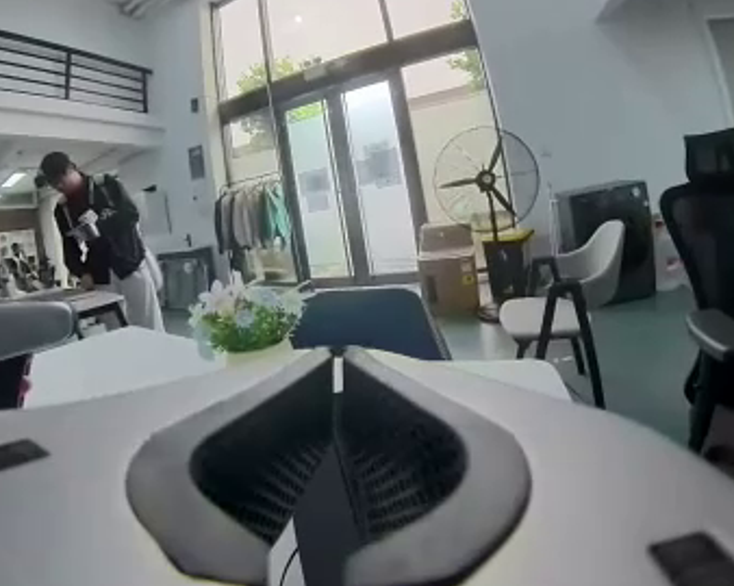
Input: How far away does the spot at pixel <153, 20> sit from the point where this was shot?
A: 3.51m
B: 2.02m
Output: A
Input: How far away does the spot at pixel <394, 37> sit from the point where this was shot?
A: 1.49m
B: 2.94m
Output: B
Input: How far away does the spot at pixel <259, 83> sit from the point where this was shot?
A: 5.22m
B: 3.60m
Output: B
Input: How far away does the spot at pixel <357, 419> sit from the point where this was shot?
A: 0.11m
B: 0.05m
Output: A
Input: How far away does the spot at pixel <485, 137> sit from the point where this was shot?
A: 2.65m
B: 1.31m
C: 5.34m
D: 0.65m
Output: A
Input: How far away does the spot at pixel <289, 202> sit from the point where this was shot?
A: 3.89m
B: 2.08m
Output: A
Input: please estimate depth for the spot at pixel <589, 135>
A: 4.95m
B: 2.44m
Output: B
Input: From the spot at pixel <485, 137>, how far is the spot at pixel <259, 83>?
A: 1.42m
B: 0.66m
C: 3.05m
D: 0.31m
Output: C
